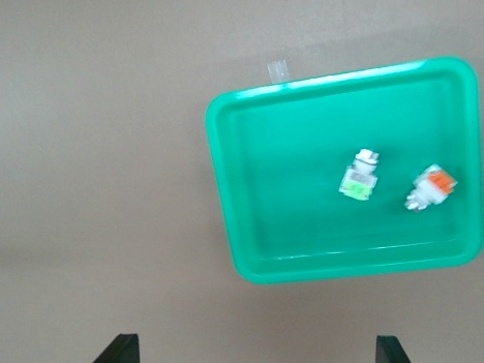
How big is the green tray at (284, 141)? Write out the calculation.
True size: about 32.8 cm
Edge pixels: (218, 187), (481, 157)
Size in pixels = sqrt((481 - 218)^2 + (187 - 157)^2) = 265 px
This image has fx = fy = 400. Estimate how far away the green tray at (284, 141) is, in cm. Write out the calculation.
Distance = focal length * true size / size in pixels = 400 * 32.8 / 265 = 49.5 cm
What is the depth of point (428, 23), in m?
0.474
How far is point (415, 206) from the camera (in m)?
0.515
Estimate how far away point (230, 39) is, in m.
0.502
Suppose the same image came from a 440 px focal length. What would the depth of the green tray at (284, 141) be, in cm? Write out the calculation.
Distance = focal length * true size / size in pixels = 440 * 32.8 / 265 = 54.5 cm
